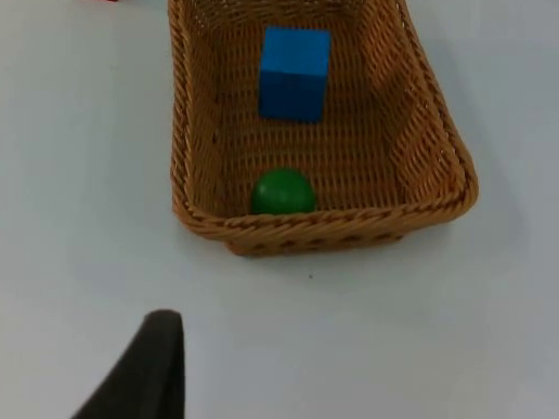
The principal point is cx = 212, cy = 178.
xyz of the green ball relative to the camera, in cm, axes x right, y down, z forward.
(4.7, 1.0, 43.4)
